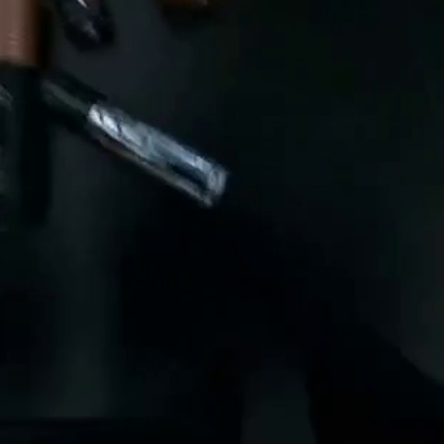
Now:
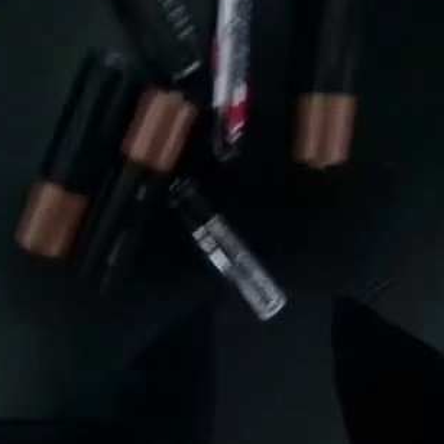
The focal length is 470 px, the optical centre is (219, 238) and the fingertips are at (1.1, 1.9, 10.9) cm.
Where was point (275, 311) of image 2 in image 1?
[217, 192]
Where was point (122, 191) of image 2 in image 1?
out of view
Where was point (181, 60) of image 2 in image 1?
out of view
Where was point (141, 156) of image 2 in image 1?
out of view
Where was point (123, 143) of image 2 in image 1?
out of view
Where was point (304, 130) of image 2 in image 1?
out of view
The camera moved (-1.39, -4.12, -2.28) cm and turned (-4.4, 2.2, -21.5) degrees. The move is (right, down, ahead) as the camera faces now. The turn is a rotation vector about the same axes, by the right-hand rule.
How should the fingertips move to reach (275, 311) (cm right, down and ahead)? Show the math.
Same point in image 1: (217, 192)
Lens distortion: small
Without the rotation = (217, 192) rotated by (4.4, -2.2, 21.5) degrees = (223, 155)
Parallax in y = 155 - 311 = -156 px
Pixels from centre = 155 - 238 = -83 px
Depth = (focal length · move down - pixels from centre · move ahead) / parallax = (470 · (-4.12) - (-83) · (-2.28)) / (-156) = (-1936.4 - 189.24) / (-156) = -2125.64 / (-156) = 13.6 cm
Right of the camera = (x - centre x) · depth / focal length = (275 - 219) · 13.6 / 470 = 1.6 cm
Down from the camera = (y - centre y) · depth / focal length = (311 - 238) · 13.6 / 470 = 2.1 cm
From the fingertips = (right, down, depth) - fingertips = (1.6, 2.1, 13.6) - (1.1, 1.9, 10.9) = (0.5, 0.2, 2.7) cm
Between the fingers? no
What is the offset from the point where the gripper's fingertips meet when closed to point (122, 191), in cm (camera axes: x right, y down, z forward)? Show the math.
Same point in image 1: out of view, so can't triangulate
Estimated depth ≈ 11.7 cm
Right of the camera = (x - centre x) · depth / focal length = (122 - 219) · 11.7 / 470 = -2.4 cm
Down from the camera = (y - centre y) · depth / focal length = (191 - 238) · 11.7 / 470 = -1.2 cm
From the fingertips = (right, down, depth) - fingertips = (-2.4, -1.2, 11.7) - (1.1, 1.9, 10.9) = (-3.5, -3.1, 0.8) cm
Between the fingers? no
